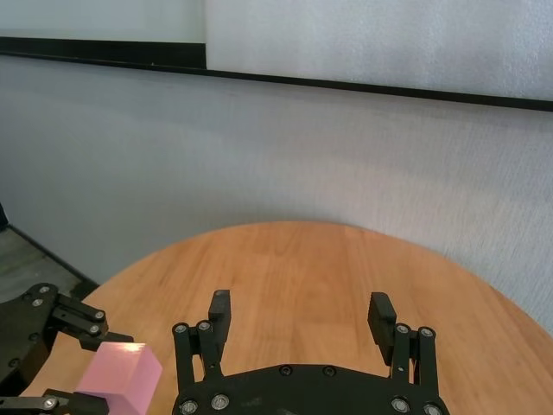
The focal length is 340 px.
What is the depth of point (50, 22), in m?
0.908
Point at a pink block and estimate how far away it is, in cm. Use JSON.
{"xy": [123, 372], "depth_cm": 19.2}
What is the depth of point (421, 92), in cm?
45.1
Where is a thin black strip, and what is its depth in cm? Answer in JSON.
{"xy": [166, 62], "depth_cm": 71.0}
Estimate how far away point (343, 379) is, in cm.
10.9
